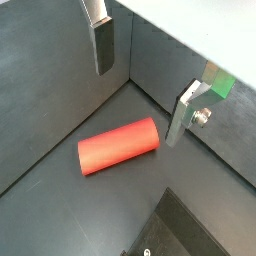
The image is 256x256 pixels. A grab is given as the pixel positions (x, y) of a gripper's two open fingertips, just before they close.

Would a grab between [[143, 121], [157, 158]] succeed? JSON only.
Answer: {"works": false, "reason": "off_balance"}

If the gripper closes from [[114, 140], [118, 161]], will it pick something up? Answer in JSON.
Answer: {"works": false, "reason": "too_narrow"}

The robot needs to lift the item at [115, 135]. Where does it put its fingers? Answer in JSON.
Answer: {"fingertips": [[113, 126], [126, 175]]}

